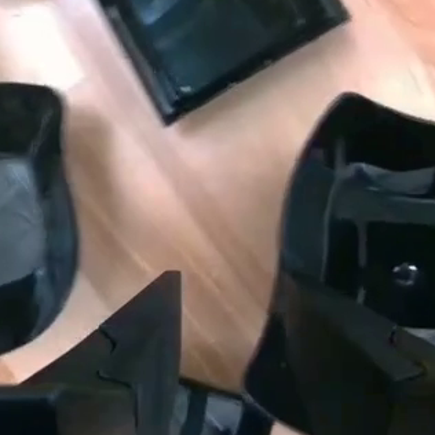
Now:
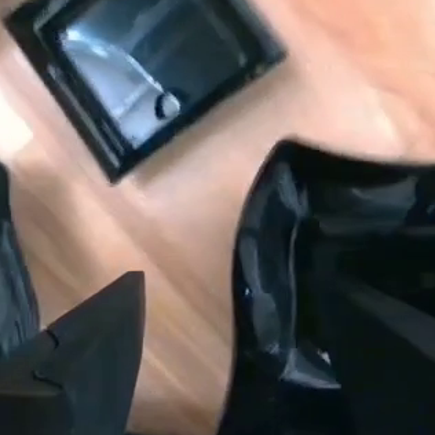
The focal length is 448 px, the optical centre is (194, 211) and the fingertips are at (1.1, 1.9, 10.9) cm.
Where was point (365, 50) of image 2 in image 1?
[420, 25]
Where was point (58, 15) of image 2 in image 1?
out of view
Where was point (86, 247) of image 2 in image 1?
[125, 190]
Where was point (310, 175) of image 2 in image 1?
[367, 132]
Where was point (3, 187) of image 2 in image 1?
[56, 120]
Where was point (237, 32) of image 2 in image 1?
out of view
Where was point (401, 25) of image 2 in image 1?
out of view
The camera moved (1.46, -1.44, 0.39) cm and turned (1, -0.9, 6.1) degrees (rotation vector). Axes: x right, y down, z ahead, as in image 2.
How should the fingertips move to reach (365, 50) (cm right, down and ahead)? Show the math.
Match in image 1: (420, 25)
Lens distortion: small
Without the rotation = (420, 25) rotated by (-1, 0.9, -6.1) degrees = (406, 9)
Disparity in x = 406 − 365 = 41 px
Pixels from centre = 406 − 194 = 212 px
Depth = (focal length × move right − pixels from centre × move ahead) ÷ disparity = (448 × 1.46 − 212 × 0.39) ÷ 41 = (654.08 − 82.68) ÷ 41 = 571.4 ÷ 41 = 13.9 cm
Right of the camera = (x − centre x) × depth ÷ focal length = (365 − 194) × 13.9 ÷ 448 = 5.3 cm
Down from the camera = (y − centre y) × depth ÷ focal length = (50 − 211) × 13.9 ÷ 448 = -5.0 cm
Offset = (right, down, depth) − fingertips = (5.3, -5.0, 13.9) − (1.1, 1.9, 10.9) = (4.2, -6.9, 3.0) cm
Between the fingers? no
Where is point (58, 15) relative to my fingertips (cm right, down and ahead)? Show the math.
Match in image 1: out of view, so can't triangulate
Depth ≈ 14.2 cm
Right of the camera = (x − centre x) × depth ÷ focal length = (58 − 194) × 14.2 ÷ 448 = -4.3 cm
Down from the camera = (y − centre y) × depth ÷ focal length = (15 − 211) × 14.2 ÷ 448 = -6.2 cm
Offset = (right, down, depth) − fingertips = (-4.3, -6.2, 14.2) − (1.1, 1.9, 10.9) = (-5.4, -8.1, 3.3) cm
Between the fingers? no
